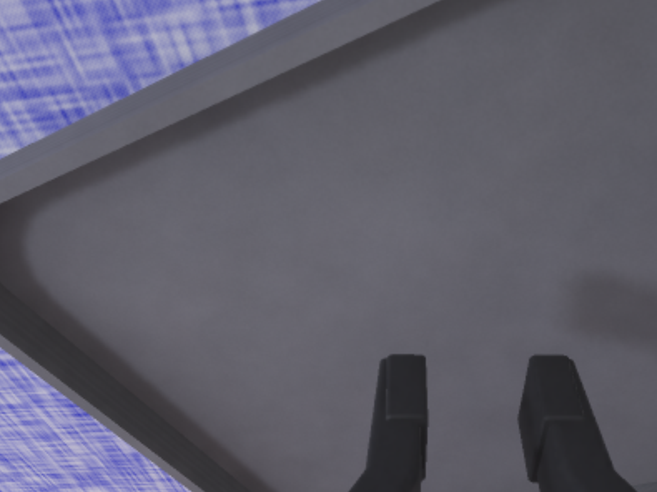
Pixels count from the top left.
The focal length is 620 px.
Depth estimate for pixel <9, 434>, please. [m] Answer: Roughly 0.264 meters
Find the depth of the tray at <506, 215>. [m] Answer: Roughly 0.160 meters
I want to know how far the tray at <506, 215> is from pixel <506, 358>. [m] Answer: Roughly 0.059 meters
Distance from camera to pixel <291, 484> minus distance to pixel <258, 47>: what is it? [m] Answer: Roughly 0.133 meters
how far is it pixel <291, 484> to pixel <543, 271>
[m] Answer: Roughly 0.153 meters
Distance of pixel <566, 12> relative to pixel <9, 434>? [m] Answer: Roughly 0.259 meters
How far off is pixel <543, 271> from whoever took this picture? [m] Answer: Roughly 0.171 meters
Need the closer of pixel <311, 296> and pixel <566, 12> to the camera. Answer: Pixel <566, 12>
